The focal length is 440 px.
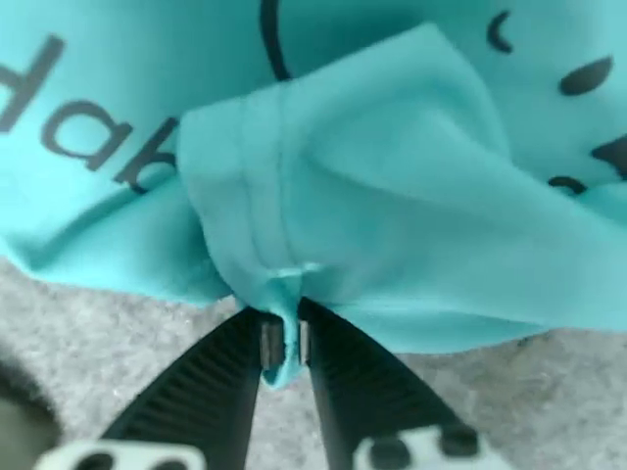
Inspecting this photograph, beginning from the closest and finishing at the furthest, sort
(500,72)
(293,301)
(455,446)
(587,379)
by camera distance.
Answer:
(455,446) < (500,72) < (293,301) < (587,379)

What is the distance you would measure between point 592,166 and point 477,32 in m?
0.044

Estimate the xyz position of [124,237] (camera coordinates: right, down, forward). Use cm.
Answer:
(-4.3, 0.0, 10.3)

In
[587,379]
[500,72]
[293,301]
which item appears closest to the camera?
[500,72]

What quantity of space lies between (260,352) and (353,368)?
2.8 centimetres

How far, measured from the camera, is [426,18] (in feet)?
0.289

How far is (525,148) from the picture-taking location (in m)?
0.102

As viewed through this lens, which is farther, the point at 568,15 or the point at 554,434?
the point at 554,434

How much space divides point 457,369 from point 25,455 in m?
0.139

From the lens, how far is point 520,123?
99 mm

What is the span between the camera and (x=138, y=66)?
89 millimetres

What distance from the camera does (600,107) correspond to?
98 millimetres

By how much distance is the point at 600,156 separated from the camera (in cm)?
10.4

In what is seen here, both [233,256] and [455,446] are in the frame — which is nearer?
[455,446]

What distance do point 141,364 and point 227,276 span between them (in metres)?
0.052

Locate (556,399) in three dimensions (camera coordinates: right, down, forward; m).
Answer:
(0.088, 0.059, 0.160)

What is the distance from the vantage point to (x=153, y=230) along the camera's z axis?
0.103 m

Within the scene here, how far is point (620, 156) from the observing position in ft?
0.339

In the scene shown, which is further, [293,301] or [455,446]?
[293,301]

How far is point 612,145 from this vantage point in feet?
0.335

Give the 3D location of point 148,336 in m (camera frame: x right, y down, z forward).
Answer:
(-0.049, 0.030, 0.133)

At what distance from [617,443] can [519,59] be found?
16.8 cm

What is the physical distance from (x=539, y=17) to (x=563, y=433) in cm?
15.5
